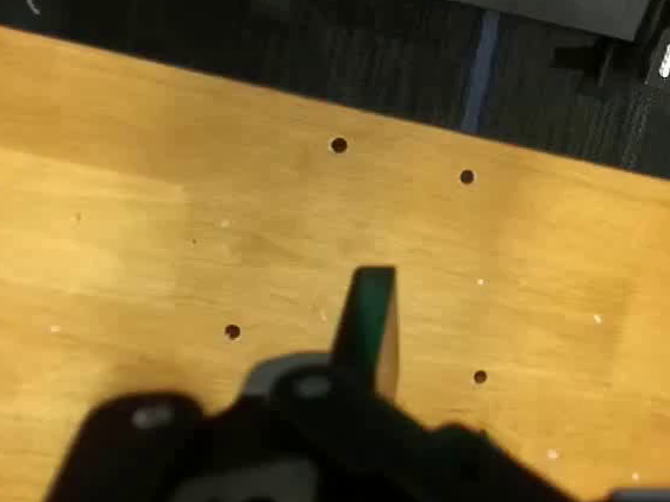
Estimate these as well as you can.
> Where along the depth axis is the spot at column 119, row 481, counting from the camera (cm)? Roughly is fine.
10 cm
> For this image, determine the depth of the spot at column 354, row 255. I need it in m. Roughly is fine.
0.56 m
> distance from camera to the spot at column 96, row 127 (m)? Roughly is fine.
0.55 m
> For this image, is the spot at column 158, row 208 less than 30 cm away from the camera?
no
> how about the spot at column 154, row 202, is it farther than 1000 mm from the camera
no
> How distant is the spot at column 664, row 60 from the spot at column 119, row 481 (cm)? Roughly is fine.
48 cm
